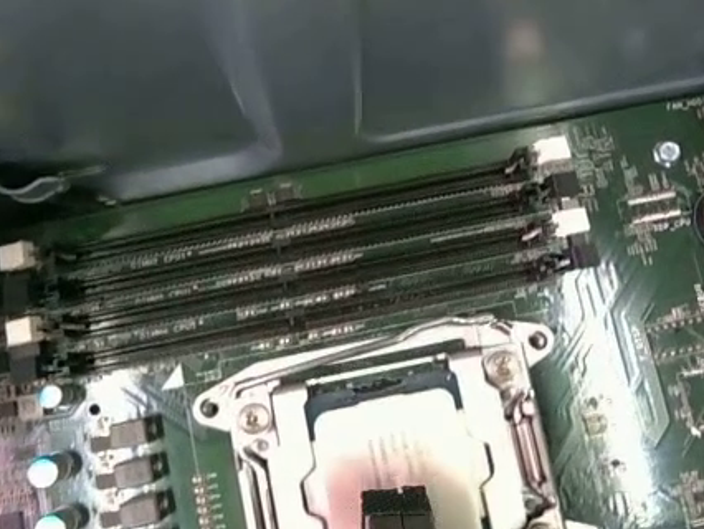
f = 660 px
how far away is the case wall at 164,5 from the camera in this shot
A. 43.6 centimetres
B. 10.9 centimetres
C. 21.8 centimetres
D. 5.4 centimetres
B
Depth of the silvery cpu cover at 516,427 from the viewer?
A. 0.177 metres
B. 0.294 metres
A
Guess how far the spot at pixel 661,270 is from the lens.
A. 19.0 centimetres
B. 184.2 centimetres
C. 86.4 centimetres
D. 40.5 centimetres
A
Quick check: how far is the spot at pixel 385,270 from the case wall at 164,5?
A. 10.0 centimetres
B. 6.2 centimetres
A
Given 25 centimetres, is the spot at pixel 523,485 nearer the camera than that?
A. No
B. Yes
B
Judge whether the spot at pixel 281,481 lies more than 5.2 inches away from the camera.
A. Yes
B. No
A
